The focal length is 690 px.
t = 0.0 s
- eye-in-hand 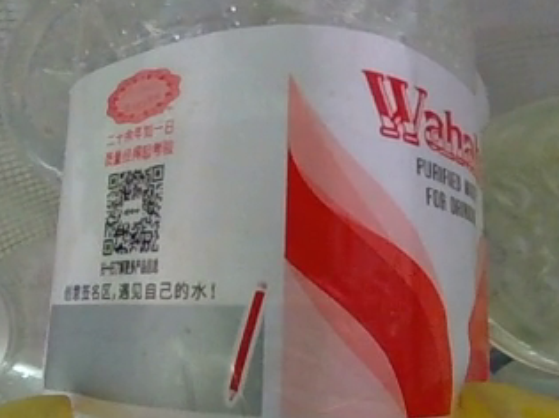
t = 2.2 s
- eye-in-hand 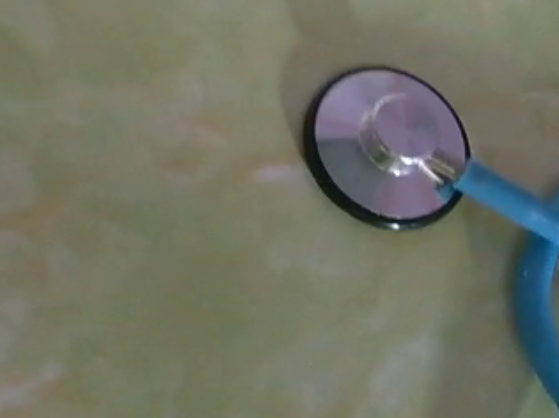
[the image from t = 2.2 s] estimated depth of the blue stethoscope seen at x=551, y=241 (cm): 17.6
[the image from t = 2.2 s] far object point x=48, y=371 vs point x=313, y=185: point x=313, y=185
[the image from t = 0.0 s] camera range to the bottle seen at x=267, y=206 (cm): 8.6
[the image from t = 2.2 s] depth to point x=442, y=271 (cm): 17.7
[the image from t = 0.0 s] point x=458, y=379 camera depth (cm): 9.2
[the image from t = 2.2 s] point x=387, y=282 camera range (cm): 17.2
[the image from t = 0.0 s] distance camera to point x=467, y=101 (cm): 10.3
